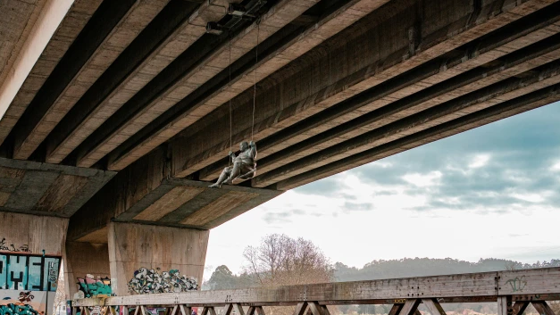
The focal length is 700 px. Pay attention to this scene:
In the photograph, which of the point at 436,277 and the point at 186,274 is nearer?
the point at 436,277

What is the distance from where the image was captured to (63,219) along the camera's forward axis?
107 feet

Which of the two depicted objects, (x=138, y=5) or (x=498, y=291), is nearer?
(x=498, y=291)

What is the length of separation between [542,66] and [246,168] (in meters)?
6.79

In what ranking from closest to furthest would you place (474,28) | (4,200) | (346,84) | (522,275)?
(522,275) < (474,28) < (346,84) < (4,200)

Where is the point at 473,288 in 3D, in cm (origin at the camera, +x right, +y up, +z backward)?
(259, -176, -945)

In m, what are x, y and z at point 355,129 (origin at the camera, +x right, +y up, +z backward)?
(2.16, 0.79, -20.12)

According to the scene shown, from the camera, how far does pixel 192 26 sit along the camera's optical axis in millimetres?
14221

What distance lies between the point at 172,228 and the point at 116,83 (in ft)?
49.2

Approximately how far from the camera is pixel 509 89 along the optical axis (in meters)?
16.3

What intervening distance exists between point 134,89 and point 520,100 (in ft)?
32.1

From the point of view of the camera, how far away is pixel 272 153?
80.0 ft

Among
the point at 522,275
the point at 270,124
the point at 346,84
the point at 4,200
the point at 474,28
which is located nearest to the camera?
the point at 522,275

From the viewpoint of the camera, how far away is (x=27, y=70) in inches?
710

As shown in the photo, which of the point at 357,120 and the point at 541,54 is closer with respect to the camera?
the point at 541,54

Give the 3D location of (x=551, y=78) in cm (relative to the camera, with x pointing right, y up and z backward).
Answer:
(579, 169, -1529)

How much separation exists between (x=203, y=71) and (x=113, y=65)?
357 centimetres

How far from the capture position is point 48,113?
67.0ft

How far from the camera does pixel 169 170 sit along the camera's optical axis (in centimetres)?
2613

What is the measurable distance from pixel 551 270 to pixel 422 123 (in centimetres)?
1103

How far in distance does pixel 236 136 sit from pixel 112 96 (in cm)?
433

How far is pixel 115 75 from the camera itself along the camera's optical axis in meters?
18.8

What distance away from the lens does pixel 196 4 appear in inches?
554
